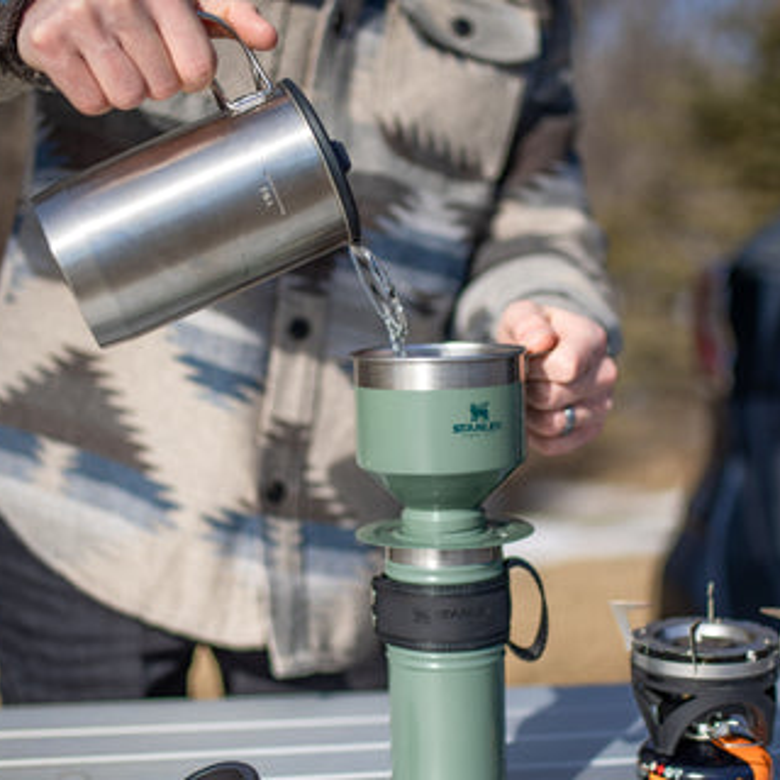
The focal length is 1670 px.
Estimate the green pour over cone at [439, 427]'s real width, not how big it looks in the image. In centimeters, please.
about 11.1 centimeters
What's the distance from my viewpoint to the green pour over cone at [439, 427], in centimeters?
about 96.0 centimeters
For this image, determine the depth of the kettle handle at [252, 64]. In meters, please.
about 1.055 meters
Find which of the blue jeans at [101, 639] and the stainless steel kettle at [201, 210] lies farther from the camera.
the blue jeans
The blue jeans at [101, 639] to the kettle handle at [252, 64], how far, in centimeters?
about 51.1 centimeters
